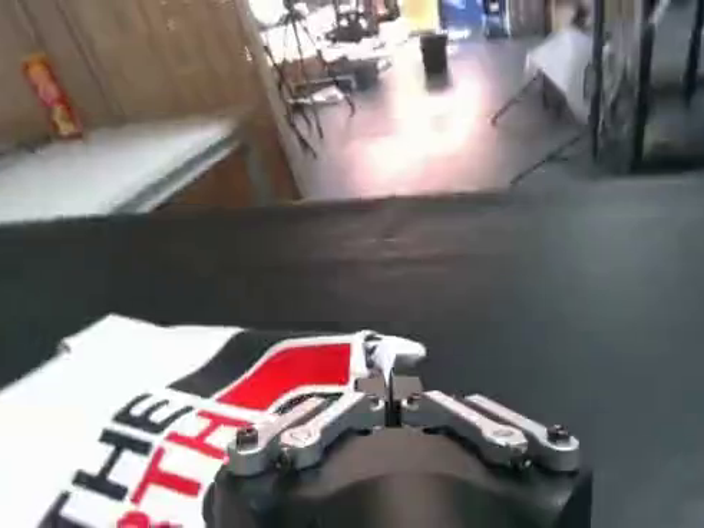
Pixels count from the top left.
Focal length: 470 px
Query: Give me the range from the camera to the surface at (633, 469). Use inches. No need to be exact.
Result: approximately 7 inches
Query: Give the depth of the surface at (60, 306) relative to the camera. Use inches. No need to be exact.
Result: approximately 20 inches
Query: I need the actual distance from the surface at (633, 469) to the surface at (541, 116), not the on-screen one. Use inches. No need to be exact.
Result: approximately 118 inches
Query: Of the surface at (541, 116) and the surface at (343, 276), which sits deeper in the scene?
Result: the surface at (541, 116)
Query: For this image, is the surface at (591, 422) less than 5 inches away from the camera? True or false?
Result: false
